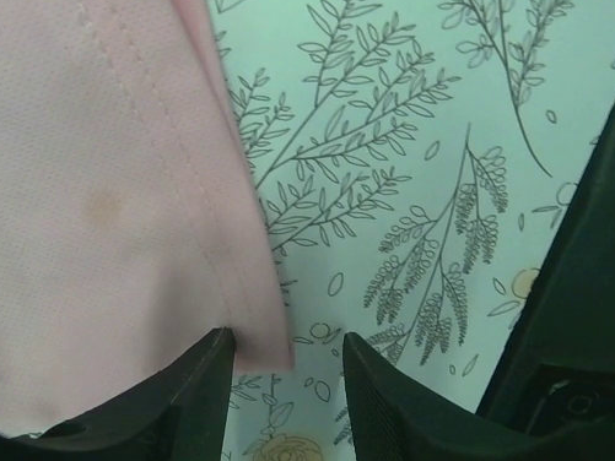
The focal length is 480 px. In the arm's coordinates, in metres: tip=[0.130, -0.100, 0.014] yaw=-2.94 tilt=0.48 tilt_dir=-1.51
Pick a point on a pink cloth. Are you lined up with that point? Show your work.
Pink cloth: pixel (84, 227)
Where the gripper would land: (283, 335)
Gap right in the image ≈ -0.056 m
Gap up in the image ≈ 0.036 m
Image right, in the arm's axes = (cos(yaw), sin(yaw)) = (cos(-2.94), sin(-2.94)) = (-0.980, -0.200)
Image up, in the arm's axes = (-sin(yaw), cos(yaw)) = (0.200, -0.980)
Move = gap right * image right + gap up * image up = -0.056 * (-0.980, -0.200) + 0.036 * (0.200, -0.980) = (0.062, -0.024) m
Target = tip + move = (0.130, -0.100) + (0.062, -0.024) = (0.192, -0.124) m
Distance to move = sqrt(0.062^2 + (-0.024)^2) = 0.066 m
Lined up (within 0.02 m)? 0.066 >= 0.02, so no
